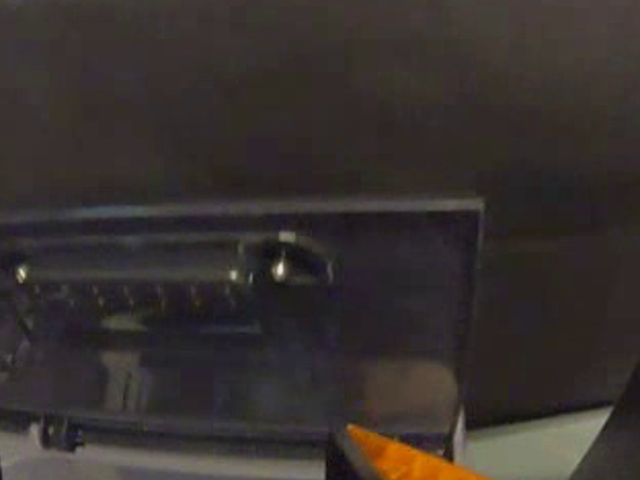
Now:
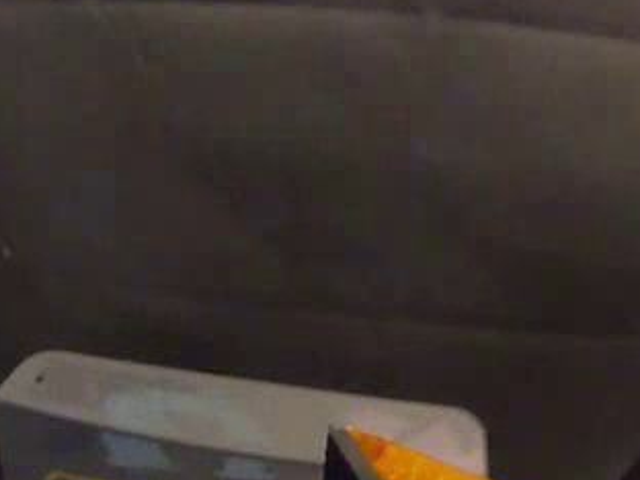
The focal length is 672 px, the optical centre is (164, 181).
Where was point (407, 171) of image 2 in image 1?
[359, 106]
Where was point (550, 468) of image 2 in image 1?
[558, 372]
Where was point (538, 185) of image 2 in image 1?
[495, 101]
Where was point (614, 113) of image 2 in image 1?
[560, 19]
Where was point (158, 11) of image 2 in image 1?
out of view
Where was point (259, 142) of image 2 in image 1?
[206, 101]
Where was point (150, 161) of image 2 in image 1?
[106, 136]
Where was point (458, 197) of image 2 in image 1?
[416, 124]
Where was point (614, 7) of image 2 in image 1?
out of view
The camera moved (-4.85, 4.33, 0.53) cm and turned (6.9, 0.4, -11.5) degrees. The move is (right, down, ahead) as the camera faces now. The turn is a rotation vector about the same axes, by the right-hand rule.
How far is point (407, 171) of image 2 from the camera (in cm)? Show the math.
Same point in image 1: (359, 106)
Lens distortion: too large to triangulate
Depth by eye ≈ 63.2 cm
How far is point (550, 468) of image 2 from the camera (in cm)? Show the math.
Same point in image 1: (558, 372)
Lens distortion: too large to triangulate
Depth by eye ≈ 76.1 cm
